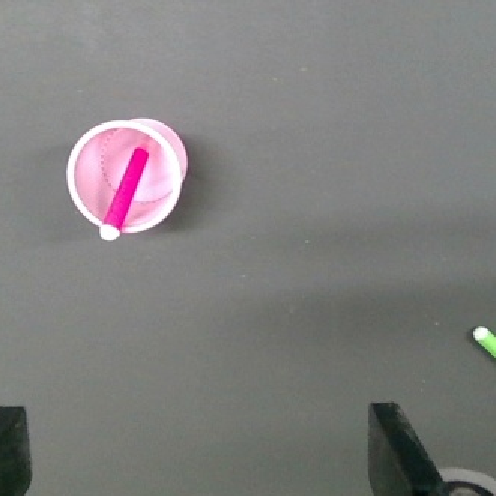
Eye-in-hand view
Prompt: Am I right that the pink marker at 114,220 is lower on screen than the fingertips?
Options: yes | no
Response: no

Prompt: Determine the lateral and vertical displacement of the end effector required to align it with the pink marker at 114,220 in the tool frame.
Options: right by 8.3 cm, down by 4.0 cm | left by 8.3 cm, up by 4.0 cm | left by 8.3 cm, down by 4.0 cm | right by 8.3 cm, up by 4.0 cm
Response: left by 8.3 cm, up by 4.0 cm

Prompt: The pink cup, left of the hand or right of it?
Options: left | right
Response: left

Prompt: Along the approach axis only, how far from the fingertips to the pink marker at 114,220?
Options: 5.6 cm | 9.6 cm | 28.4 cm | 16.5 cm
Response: 28.4 cm

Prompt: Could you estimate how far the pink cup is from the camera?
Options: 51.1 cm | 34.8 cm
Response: 51.1 cm

